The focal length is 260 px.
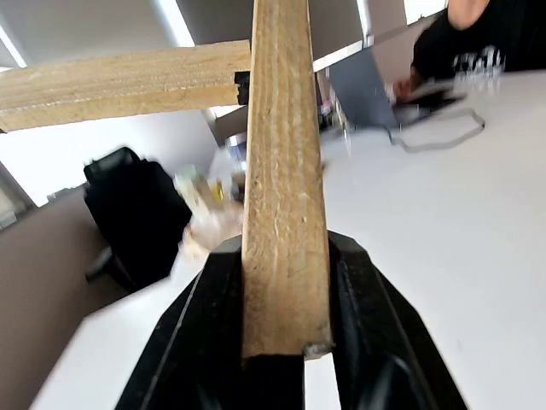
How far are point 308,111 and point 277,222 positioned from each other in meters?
0.042

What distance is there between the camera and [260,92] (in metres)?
0.093

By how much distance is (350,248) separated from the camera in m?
0.072

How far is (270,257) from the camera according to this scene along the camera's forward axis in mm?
71

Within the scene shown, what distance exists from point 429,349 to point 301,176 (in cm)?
5.4

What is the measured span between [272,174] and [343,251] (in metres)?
0.032

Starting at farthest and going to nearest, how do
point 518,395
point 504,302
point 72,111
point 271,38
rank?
point 504,302
point 518,395
point 72,111
point 271,38

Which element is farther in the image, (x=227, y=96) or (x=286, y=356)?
(x=227, y=96)

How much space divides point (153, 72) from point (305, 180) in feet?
0.372

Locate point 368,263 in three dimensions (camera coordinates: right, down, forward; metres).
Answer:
(0.022, 0.011, 0.066)

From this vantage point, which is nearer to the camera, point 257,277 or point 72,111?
point 257,277

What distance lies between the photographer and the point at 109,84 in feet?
0.434

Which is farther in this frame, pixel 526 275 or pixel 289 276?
pixel 526 275

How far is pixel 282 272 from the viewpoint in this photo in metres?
0.070

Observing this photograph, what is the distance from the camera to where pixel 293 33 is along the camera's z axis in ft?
0.337

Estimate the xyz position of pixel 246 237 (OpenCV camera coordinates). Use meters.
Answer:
(-0.010, 0.005, 0.074)

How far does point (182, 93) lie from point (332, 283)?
12.0 centimetres

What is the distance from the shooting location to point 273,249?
72 millimetres

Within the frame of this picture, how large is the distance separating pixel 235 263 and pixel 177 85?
107mm

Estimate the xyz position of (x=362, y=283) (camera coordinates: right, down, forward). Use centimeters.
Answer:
(1.9, 1.4, 6.0)

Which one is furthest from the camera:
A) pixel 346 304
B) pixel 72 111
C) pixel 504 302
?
pixel 504 302

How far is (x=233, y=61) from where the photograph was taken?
136mm

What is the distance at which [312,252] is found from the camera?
7.1cm
